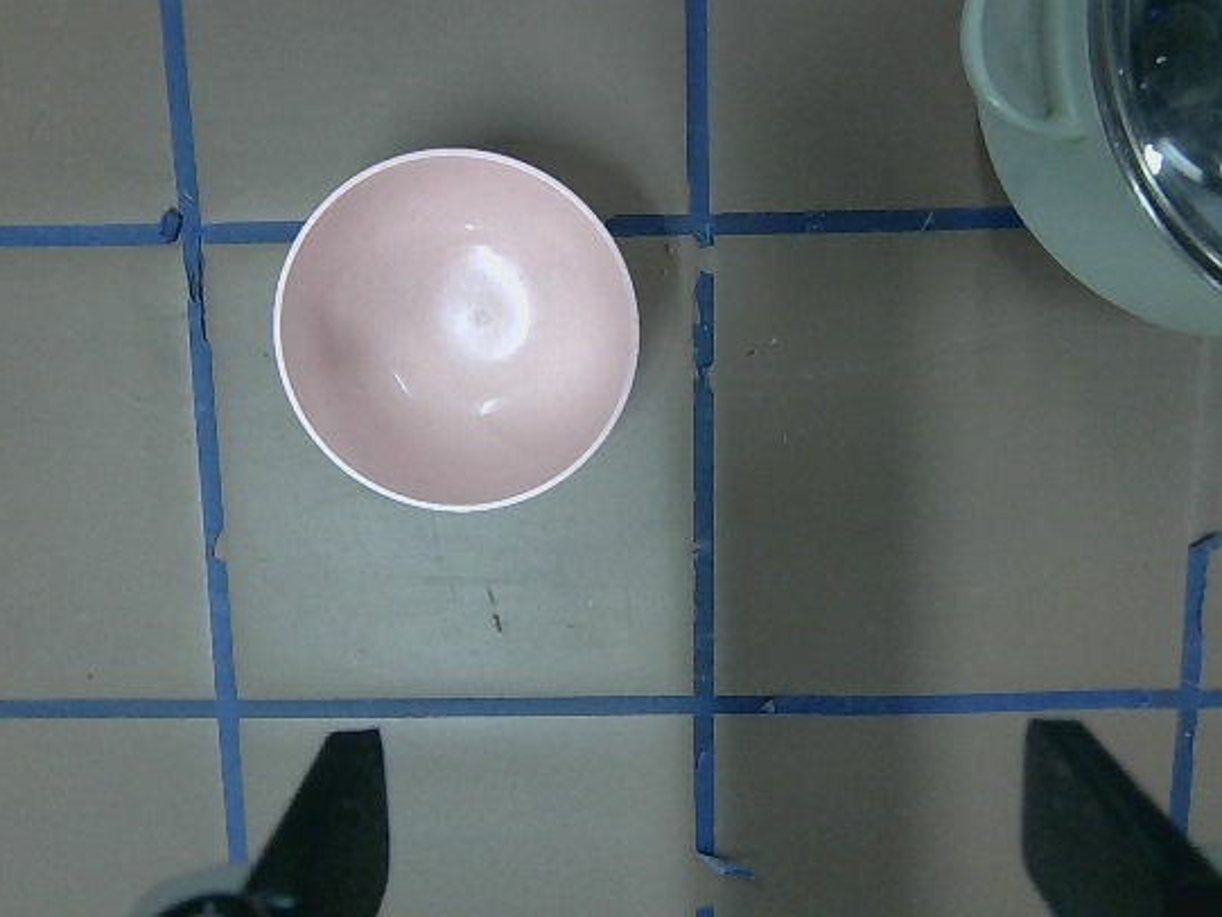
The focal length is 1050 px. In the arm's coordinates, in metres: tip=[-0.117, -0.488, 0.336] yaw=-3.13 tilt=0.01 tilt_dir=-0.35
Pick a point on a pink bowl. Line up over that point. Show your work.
Pink bowl: pixel (457, 319)
Where the gripper would land: (656, 421)
Error right in the picture ≈ -0.091 m
Error up in the picture ≈ 0.051 m
Picture right, in the arm's axes = (cos(yaw), sin(yaw)) = (cos(-3.13), sin(-3.13)) = (-1.000, -0.012)
Picture up, in the arm's axes = (-sin(yaw), cos(yaw)) = (0.012, -1.000)
Move = error right × picture right + error up × picture up = -0.091 × (-1.000, -0.012) + 0.051 × (0.012, -1.000) = (0.092, -0.050) m
Goal = tip + move = (-0.117, -0.488) + (0.092, -0.050) = (-0.025, -0.538) m
Length of the move = √(0.092² + (-0.050)²) = 0.105 m
Already lined up (within 0.02 m)? 0.105 ≥ 0.02, so no
